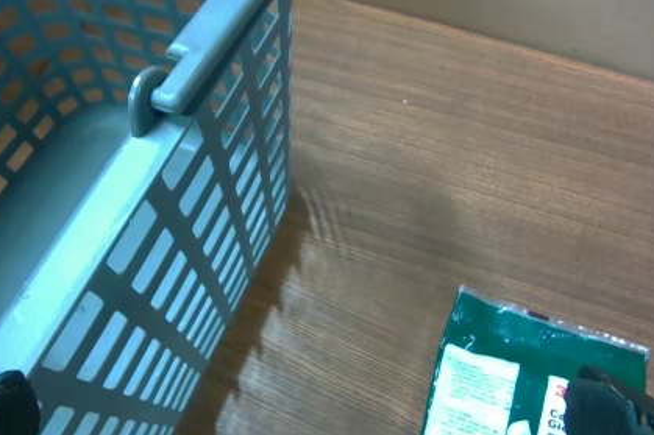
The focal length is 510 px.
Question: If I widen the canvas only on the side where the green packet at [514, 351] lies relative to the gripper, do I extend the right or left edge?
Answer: Right.

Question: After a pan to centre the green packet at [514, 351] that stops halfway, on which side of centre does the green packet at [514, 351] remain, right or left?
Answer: Right.

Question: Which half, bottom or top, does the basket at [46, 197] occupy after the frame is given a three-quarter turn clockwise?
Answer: Bottom.

